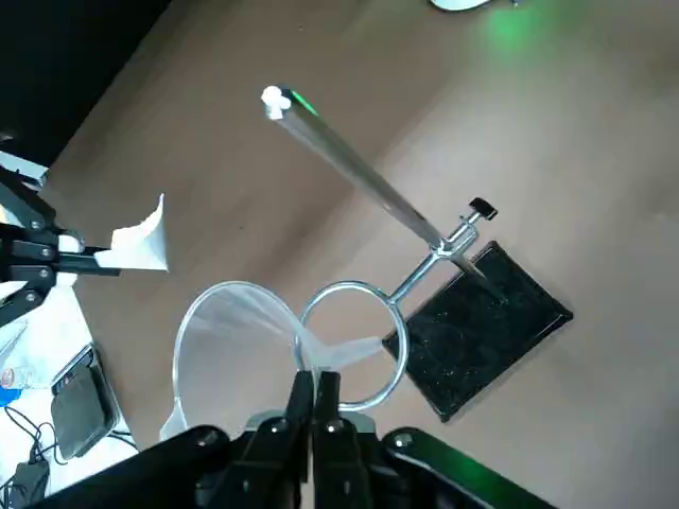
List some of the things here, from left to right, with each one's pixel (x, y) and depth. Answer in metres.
clear plastic bottle: [18, 376], 0.853 m
metal ring stand: [285, 107], 0.102 m

